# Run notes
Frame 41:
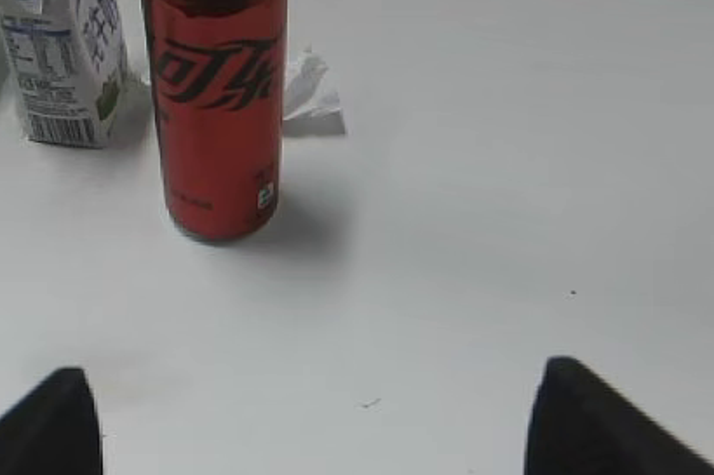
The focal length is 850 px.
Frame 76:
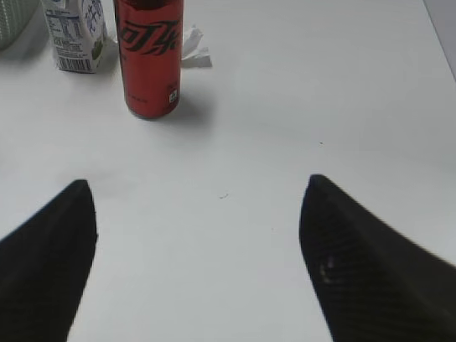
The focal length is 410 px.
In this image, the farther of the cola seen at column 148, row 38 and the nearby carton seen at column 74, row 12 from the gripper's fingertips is the nearby carton.
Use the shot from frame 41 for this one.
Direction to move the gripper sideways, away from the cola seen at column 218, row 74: right.
